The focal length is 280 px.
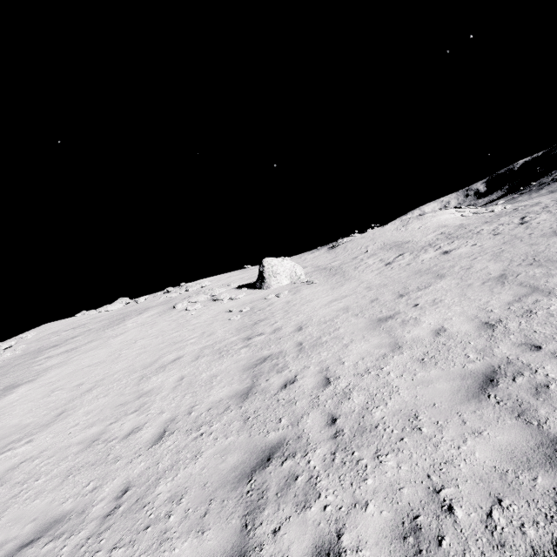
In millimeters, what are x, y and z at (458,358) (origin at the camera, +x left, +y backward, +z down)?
(-3794, -5879, 1681)

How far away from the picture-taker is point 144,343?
563 inches

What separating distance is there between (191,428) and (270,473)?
2.83 meters

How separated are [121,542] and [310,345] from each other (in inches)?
243

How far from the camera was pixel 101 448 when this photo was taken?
6832 millimetres

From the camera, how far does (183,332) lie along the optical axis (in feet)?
48.0

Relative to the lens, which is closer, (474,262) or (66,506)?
(66,506)

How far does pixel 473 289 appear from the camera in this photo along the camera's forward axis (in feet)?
29.8

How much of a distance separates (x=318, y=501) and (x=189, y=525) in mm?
1953

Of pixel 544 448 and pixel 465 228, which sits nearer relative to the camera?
pixel 544 448

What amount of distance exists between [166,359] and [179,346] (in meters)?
1.07

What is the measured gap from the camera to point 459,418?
433 centimetres

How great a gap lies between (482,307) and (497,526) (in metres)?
6.16

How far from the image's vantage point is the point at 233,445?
18.1ft

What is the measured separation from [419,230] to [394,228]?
11.2ft

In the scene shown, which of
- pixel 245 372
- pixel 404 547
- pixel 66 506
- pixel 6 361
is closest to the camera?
pixel 404 547

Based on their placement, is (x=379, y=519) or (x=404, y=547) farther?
(x=379, y=519)

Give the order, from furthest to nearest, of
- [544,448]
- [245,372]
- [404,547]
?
[245,372], [544,448], [404,547]

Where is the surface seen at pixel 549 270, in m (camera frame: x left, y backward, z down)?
(-8.30, -8.52, -0.25)

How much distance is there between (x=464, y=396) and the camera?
15.6 feet

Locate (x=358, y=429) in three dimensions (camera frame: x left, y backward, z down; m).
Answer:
(-1.39, -4.84, 2.63)

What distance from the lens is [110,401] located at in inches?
362

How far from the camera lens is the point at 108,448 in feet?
22.1
